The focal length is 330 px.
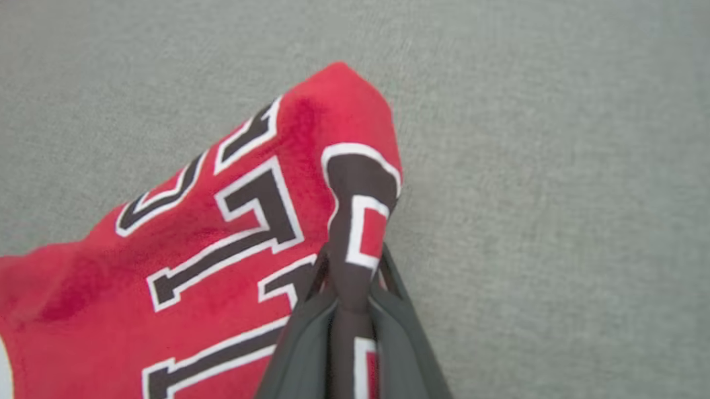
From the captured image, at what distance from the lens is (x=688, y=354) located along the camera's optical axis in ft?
0.372

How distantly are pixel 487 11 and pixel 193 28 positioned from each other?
194mm

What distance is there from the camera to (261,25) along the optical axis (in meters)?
0.223

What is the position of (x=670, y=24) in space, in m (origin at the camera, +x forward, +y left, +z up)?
(0.203, -0.193, 0.107)

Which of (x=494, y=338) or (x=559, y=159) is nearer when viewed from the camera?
(x=494, y=338)

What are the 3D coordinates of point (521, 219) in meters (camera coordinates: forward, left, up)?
(0.141, -0.070, -0.009)

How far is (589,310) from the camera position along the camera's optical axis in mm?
122

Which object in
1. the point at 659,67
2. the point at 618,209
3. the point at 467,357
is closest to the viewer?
the point at 467,357

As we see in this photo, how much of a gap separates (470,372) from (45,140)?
0.257 m

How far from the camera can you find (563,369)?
0.114 meters

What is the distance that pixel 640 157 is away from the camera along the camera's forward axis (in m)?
0.153

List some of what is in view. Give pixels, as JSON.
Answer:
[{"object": "fabric", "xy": [187, 240]}]

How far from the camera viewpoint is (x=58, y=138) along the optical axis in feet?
0.620

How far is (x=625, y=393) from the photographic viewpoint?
0.359 feet

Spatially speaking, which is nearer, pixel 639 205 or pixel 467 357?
pixel 467 357

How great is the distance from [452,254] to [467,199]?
2.7 cm

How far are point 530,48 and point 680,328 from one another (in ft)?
0.513

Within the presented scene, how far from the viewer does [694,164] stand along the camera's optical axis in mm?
150
